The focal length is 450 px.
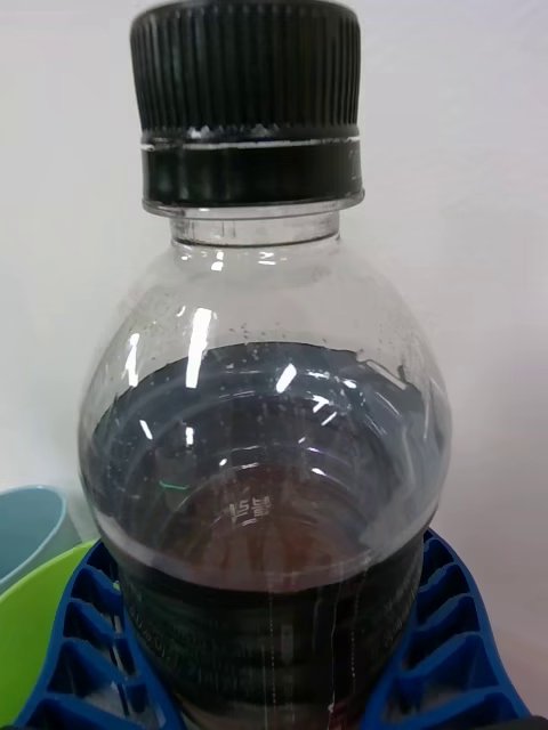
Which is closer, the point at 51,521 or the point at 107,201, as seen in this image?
the point at 107,201

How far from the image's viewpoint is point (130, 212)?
317 millimetres

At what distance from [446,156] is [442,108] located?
0.083 feet

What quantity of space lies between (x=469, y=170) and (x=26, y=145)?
294 mm

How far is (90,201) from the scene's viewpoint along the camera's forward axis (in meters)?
0.319

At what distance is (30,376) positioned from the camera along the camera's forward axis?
40.6cm

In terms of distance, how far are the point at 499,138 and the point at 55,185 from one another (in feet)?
0.951

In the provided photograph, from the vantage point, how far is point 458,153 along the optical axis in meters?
0.255

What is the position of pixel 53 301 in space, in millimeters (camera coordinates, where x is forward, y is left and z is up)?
(364, 176, 55)

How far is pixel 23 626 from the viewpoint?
1.052 ft

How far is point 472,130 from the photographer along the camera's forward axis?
24.9 centimetres

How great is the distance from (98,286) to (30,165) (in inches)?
3.73

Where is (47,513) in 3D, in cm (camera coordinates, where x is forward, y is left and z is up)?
(44.7, 22.3, -14.6)

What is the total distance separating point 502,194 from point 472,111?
4.9cm

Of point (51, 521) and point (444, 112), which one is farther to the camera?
point (51, 521)

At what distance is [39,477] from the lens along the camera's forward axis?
0.473 meters

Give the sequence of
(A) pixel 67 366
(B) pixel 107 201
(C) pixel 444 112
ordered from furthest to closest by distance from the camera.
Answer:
1. (A) pixel 67 366
2. (B) pixel 107 201
3. (C) pixel 444 112

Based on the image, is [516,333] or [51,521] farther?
[51,521]

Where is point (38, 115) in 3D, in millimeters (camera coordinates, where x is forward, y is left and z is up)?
(299, 156, 171)

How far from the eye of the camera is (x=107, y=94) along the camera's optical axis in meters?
0.290

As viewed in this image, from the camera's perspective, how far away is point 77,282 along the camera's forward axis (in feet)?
1.149

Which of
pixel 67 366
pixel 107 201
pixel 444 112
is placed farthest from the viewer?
pixel 67 366

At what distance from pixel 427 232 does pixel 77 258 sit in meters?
0.253
